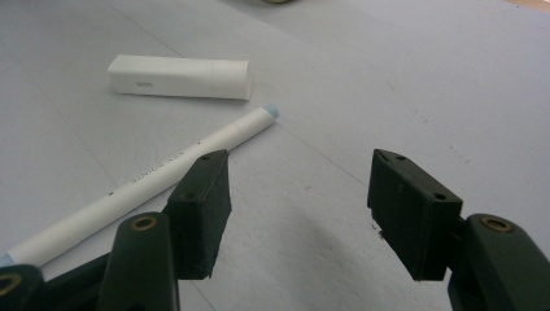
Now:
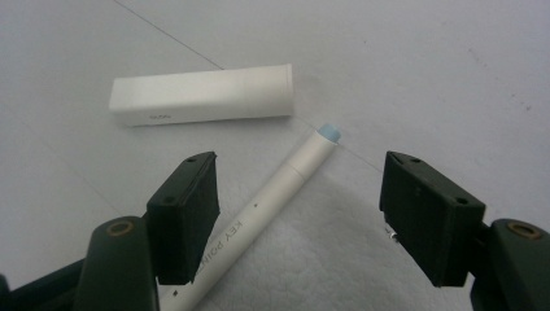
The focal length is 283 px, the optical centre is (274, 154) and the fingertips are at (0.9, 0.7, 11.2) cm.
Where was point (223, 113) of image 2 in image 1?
[193, 87]
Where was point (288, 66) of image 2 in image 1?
[246, 62]
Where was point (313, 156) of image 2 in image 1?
[254, 121]
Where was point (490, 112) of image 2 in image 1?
[398, 119]
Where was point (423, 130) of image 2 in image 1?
[346, 123]
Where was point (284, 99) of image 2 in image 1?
[239, 80]
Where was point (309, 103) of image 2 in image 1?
[261, 97]
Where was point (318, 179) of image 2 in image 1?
[256, 143]
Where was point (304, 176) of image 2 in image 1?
[244, 136]
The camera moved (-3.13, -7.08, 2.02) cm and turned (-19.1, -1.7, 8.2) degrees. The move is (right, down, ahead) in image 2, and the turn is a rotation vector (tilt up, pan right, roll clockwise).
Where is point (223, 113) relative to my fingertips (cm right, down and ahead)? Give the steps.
Match in image 1: (193, 87)
Lens distortion: small
Without the rotation = (193, 87) rotated by (19.1, 1.7, -8.2) degrees = (174, -10)
Shift in y = -10 − 113 = -123 px
Pixels from centre = -10 − 154 = -164 px
Depth = (focal length × move down − pixels from centre × move ahead) ÷ shift = (283 × (-7.08) − (-164) × 2.02) ÷ (-123) = (-2003.64 − (-331.28)) ÷ (-123) = -1672.36 ÷ (-123) = 13.6 cm
Right of the camera = (x − centre x) × depth ÷ focal length = (223 − 274) × 13.6 ÷ 283 = -2.5 cm
Down from the camera = (y − centre y) × depth ÷ focal length = (113 − 154) × 13.6 ÷ 283 = -2.0 cm
From the fingertips = (right, down, depth) − fingertips = (-2.5, -2.0, 13.6) − (0.9, 0.7, 11.2) = (-3.4, -2.7, 2.4) cm
Between the fingers? no
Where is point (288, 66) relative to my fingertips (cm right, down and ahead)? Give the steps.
Match in image 1: (246, 62)
Lens distortion: small
Without the rotation = (246, 62) rotated by (19.1, 1.7, -8.2) degrees = (227, -53)
Shift in y = -53 − 66 = -119 px
Pixels from centre = -53 − 154 = -207 px
Depth = (focal length × move down − pixels from centre × move ahead) ÷ shift = (283 × (-7.08) − (-207) × 2.02) ÷ (-119) = (-2003.64 − (-418.14)) ÷ (-119) = -1585.5 ÷ (-119) = 13.3 cm
Right of the camera = (x − centre x) × depth ÷ focal length = (288 − 274) × 13.3 ÷ 283 = 0.7 cm
Down from the camera = (y − centre y) × depth ÷ focal length = (66 − 154) × 13.3 ÷ 283 = -4.1 cm
From the fingertips = (right, down, depth) − fingertips = (0.7, -4.1, 13.3) − (0.9, 0.7, 11.2) = (-0.2, -4.8, 2.1) cm
Between the fingers? no
